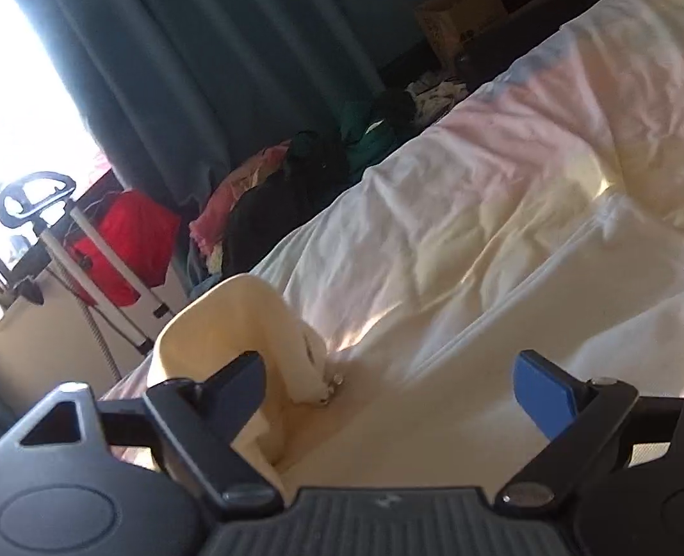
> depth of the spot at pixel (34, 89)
1.44 m
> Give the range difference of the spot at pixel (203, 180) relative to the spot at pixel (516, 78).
0.87 m
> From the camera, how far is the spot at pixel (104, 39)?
1.29 m
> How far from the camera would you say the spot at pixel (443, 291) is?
0.39 m
